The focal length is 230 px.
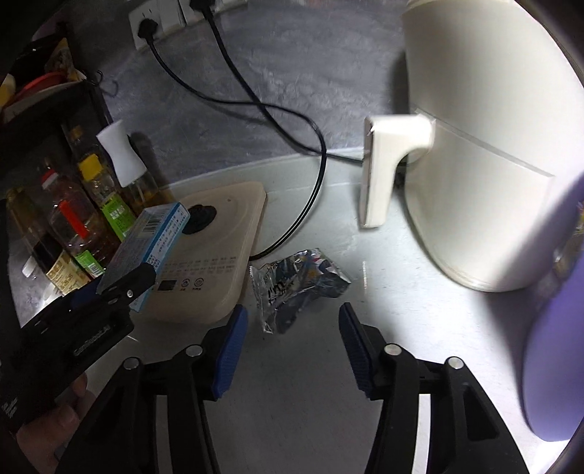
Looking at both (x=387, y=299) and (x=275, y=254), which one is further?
(x=275, y=254)

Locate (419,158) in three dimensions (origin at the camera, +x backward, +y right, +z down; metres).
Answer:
(-0.179, 0.124, -0.088)

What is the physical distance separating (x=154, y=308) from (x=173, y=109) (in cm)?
28.3

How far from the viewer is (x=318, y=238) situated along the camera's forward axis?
25.4 cm

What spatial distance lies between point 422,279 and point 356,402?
128mm

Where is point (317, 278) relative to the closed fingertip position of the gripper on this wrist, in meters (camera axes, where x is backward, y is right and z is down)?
(-0.038, 0.018, -0.015)

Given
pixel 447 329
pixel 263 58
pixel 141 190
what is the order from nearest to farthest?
pixel 447 329
pixel 263 58
pixel 141 190

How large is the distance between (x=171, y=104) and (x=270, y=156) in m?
0.18

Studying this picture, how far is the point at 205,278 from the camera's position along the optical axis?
0.21 m

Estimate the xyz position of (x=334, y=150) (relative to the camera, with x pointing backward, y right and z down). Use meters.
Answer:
(-0.299, 0.061, -0.144)

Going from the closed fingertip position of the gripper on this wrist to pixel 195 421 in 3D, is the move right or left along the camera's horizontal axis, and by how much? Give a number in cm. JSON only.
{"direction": "left", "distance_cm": 2.7}

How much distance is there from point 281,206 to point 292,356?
0.679 ft

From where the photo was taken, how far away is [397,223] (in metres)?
0.25

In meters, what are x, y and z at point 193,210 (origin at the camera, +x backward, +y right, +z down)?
(-0.275, -0.130, -0.052)

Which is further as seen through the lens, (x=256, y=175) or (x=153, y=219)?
(x=256, y=175)

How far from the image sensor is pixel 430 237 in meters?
0.19

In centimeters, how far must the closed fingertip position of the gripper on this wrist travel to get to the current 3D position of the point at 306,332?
6.0

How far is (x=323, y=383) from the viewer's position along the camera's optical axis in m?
0.15

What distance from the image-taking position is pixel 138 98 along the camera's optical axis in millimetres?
231

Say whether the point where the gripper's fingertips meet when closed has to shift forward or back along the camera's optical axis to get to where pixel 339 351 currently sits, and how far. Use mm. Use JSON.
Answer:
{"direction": "forward", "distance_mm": 32}

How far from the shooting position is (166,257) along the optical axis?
171 millimetres

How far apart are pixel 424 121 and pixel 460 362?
0.564ft

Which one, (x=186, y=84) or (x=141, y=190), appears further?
(x=141, y=190)

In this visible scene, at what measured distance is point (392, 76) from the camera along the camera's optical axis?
0.21m

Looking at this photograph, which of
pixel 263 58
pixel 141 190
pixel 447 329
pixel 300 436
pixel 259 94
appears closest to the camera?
pixel 300 436

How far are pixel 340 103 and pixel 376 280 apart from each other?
0.764 ft

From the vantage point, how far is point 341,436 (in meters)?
0.11
